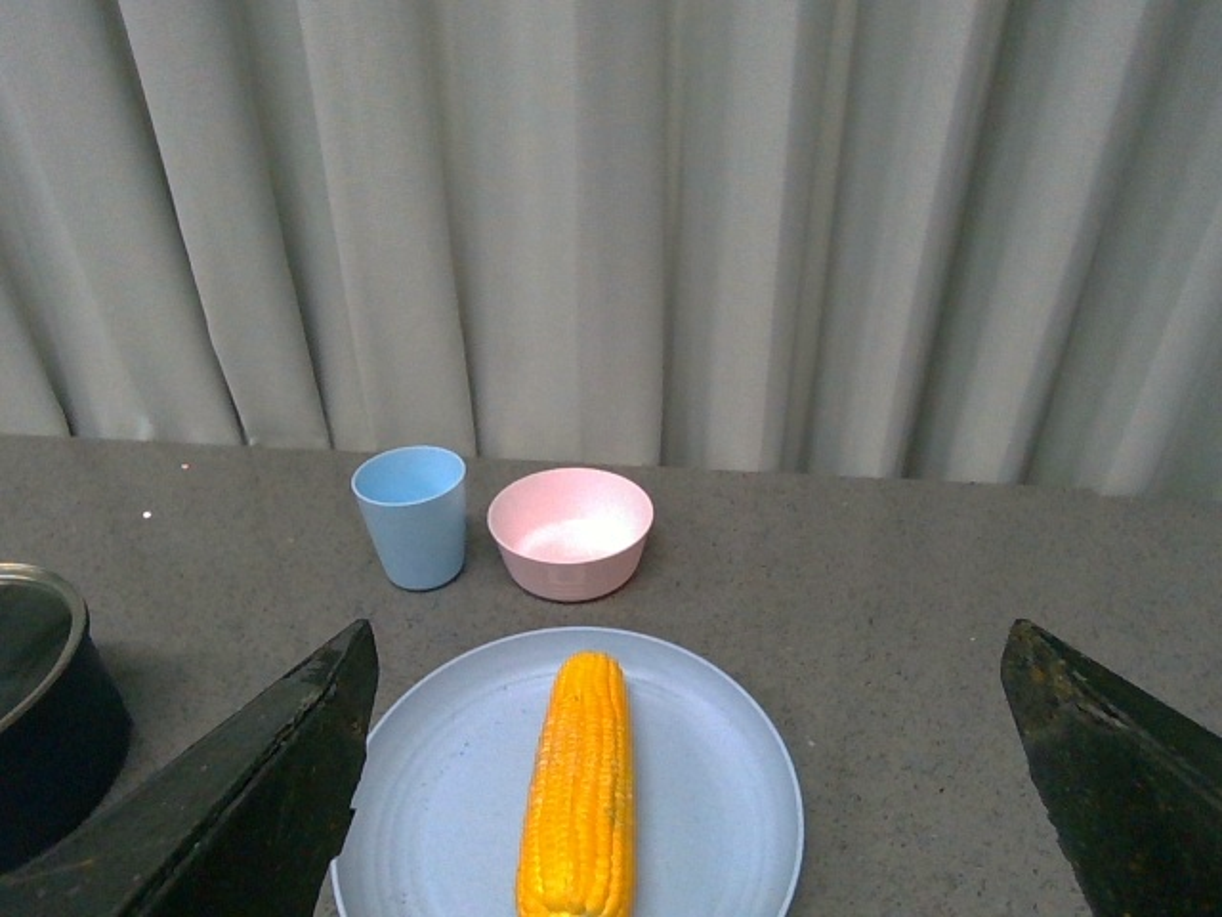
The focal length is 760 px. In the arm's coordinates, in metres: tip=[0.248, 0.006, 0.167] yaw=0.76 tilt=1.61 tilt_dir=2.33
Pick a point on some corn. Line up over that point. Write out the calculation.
Corn: at (577, 784)
Spot straight below the gripper: below the image
Gap right in the image ~ -0.030 m
Gap up in the image ~ 0.163 m
Image right, in the arm's axes = (cos(yaw), sin(yaw)) = (cos(0.76), sin(0.76)) = (0.725, 0.689)
Image up, in the arm's axes = (-sin(yaw), cos(yaw)) = (-0.689, 0.725)
Move = gap right * image right + gap up * image up = -0.030 * (0.725, 0.689) + 0.163 * (-0.689, 0.725) = (-0.134, 0.098) m
Target = tip + move = (0.248, 0.006) + (-0.134, 0.098) = (0.114, 0.104) m
Length of the move = sqrt((-0.134)**2 + 0.098**2) = 0.166 m
Lined up before moving (within 0.02 m)? 0.166 >= 0.02, so no
